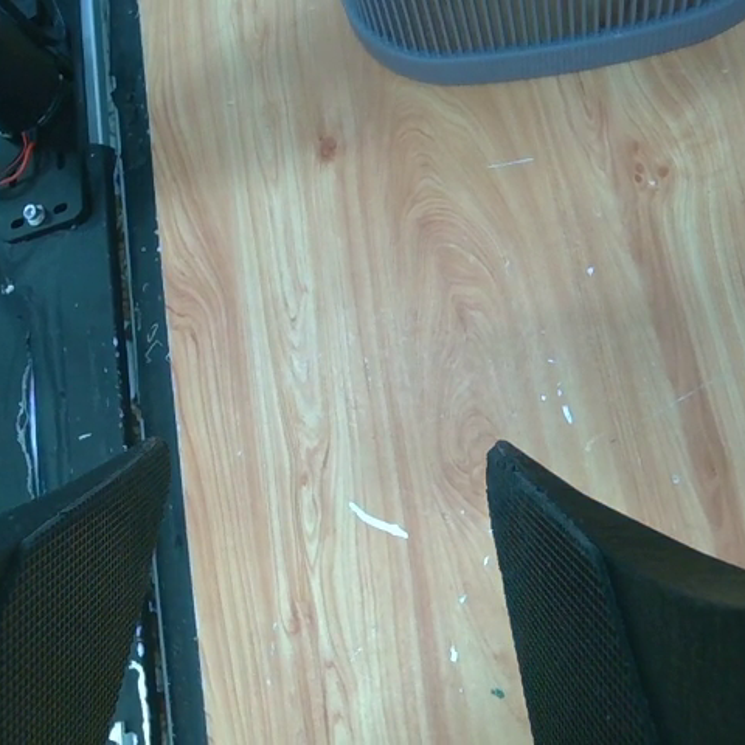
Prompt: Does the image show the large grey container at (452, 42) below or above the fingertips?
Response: above

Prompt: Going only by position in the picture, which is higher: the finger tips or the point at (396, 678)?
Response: the finger tips

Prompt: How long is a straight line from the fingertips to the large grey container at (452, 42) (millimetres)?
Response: 270

